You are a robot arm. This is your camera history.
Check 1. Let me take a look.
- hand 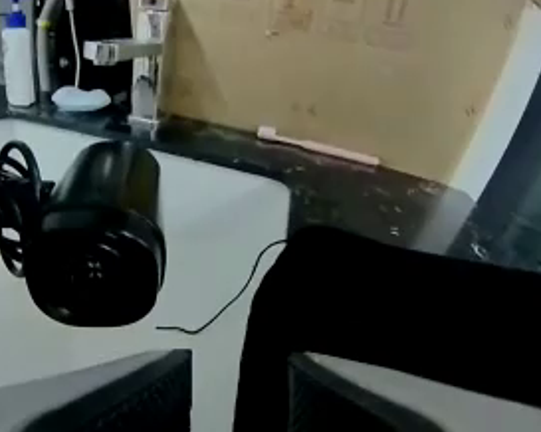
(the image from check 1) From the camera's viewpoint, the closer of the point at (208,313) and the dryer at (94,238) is the dryer at (94,238).
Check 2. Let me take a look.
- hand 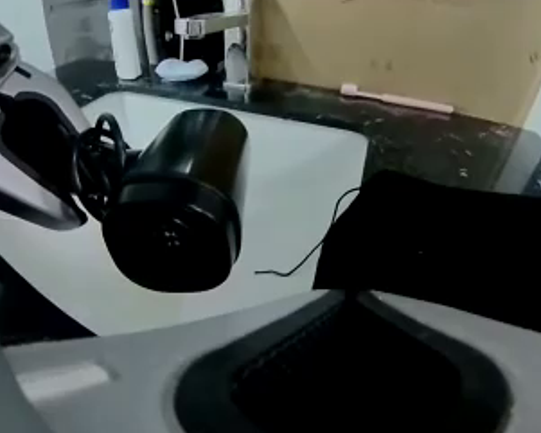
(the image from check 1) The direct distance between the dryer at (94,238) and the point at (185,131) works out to thirty centimetres.
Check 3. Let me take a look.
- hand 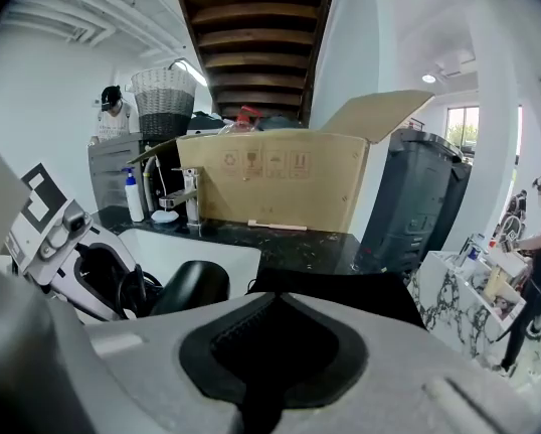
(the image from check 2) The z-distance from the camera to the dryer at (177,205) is twelve centimetres.
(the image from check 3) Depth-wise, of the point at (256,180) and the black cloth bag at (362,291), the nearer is the black cloth bag at (362,291).
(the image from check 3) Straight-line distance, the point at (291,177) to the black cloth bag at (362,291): thirty centimetres.
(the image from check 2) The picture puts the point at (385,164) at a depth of twenty-five centimetres.
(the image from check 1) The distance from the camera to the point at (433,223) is thirty-two centimetres.
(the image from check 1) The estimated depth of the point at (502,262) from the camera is twenty-nine centimetres.
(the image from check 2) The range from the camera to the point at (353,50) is thirty-three centimetres.
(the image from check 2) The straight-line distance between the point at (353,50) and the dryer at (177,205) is thirty-four centimetres.
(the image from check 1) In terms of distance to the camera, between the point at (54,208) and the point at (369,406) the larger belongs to the point at (54,208).
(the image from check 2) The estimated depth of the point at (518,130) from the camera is twenty-nine centimetres.
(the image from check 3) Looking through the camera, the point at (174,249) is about forty centimetres away.
